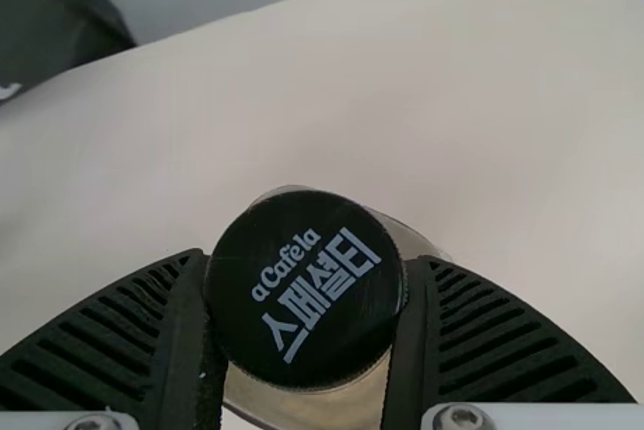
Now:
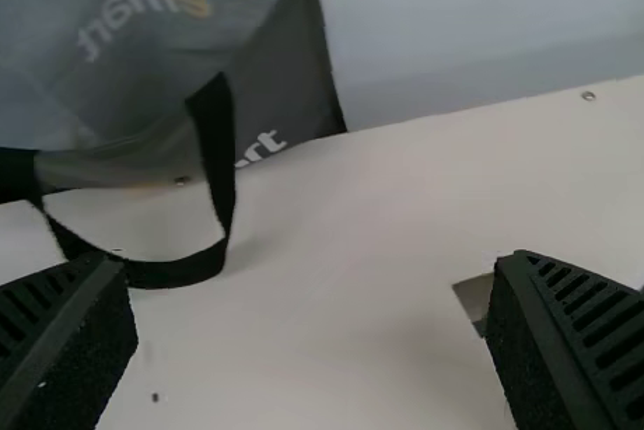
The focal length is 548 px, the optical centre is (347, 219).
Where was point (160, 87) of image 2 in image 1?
out of view
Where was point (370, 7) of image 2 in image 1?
out of view
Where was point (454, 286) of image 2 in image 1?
hidden
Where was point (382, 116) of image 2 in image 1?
[195, 10]
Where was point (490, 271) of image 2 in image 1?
hidden
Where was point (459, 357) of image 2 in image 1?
hidden
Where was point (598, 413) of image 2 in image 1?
on the gripper
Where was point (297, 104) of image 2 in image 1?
[9, 31]
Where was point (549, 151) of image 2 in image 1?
[379, 53]
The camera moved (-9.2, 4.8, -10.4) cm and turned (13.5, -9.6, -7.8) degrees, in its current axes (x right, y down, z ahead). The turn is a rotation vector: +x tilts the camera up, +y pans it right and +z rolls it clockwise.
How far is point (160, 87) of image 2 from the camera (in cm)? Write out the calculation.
Match in image 1: out of view, so can't triangulate
Depth ~ 60.4 cm
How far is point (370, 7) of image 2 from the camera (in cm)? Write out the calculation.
Match in image 1: out of view, so can't triangulate
Depth ~ 66.6 cm
